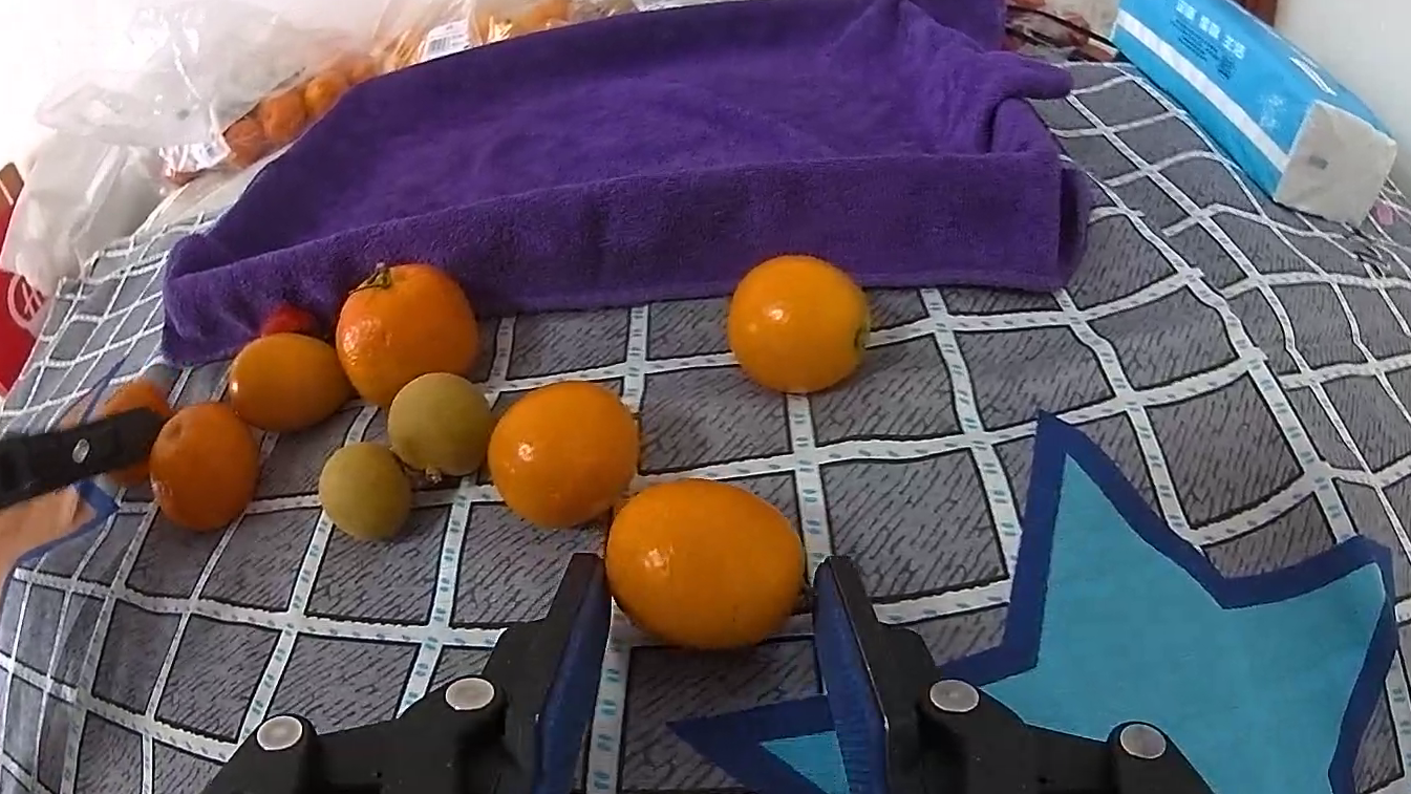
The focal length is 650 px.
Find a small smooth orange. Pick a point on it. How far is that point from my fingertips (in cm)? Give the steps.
Where the fingertips would meet: pixel (716, 587), depth ≈ 12.9 cm
Small smooth orange: pixel (702, 558), depth ≈ 10.5 cm
Ahead = object depth - fingertip depth = 10.5 - 12.9 = -2.4 cm
Right of the fingertips ≈ -0.3 cm
Down from the fingertips ≈ -1.2 cm
Straight-line distance = √(ahead² + right² + down²) = √((-2.4)² + (-0.3)² + (-1.2)²) = 2.7 cm
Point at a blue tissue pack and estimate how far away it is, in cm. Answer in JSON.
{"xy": [1162, 28], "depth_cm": 22.5}
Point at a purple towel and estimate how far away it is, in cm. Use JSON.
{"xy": [644, 156], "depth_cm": 24.9}
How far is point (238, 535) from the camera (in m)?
0.150
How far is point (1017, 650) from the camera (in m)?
0.108
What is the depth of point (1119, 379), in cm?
14.3
